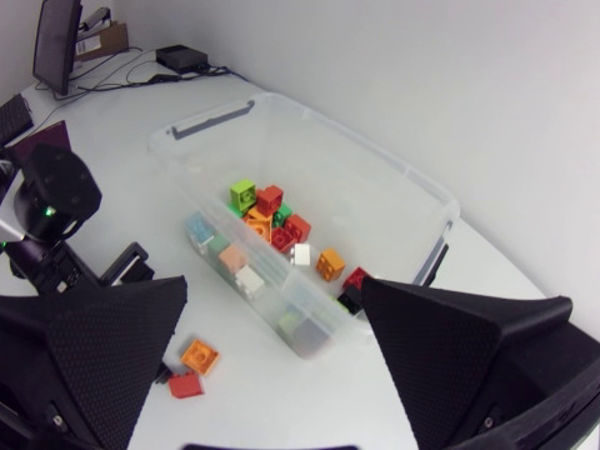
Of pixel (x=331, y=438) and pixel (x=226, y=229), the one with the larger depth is pixel (x=331, y=438).
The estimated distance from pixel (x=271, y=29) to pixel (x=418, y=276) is 75 centimeters.
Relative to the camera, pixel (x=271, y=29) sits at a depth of 65 centimeters.
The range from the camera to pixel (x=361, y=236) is 35 centimeters.
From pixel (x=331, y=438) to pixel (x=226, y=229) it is 25 centimeters.
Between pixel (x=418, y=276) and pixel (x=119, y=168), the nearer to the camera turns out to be pixel (x=418, y=276).
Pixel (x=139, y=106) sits 63 centimeters from the camera.
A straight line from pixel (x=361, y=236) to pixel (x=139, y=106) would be 67 centimeters long.
